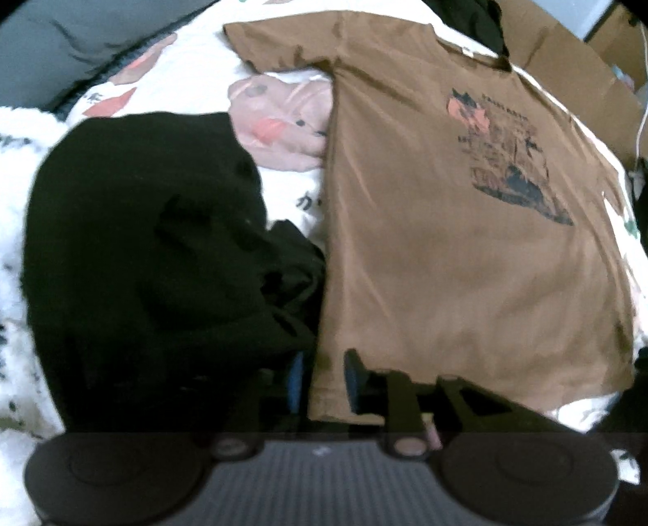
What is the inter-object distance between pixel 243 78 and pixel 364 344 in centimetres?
34.5

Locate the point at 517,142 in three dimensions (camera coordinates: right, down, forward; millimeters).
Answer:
(308, -199, 384)

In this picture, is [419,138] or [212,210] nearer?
[212,210]

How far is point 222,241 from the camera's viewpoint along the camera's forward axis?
14.0cm

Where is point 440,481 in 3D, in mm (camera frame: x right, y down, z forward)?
(22, 41, 43)

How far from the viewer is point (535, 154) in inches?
15.25

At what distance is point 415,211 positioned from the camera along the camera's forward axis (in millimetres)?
283

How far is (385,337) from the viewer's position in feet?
0.77

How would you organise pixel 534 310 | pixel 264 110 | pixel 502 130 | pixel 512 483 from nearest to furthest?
pixel 512 483
pixel 534 310
pixel 264 110
pixel 502 130

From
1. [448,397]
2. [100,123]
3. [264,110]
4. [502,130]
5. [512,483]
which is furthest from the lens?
[502,130]

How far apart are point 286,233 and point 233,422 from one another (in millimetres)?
168

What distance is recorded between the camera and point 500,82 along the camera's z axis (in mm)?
454

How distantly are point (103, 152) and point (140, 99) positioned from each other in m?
0.28

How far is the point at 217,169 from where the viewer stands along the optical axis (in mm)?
143

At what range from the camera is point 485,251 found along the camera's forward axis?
11.15 inches

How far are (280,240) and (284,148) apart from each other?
0.14m

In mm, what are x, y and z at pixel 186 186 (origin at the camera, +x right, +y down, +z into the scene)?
(-61, -35, 122)

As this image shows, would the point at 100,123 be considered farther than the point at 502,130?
No

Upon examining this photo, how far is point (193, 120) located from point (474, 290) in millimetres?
270

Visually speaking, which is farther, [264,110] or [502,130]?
[502,130]

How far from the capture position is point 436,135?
13.24 inches

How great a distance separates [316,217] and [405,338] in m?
0.13

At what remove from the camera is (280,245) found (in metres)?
0.20
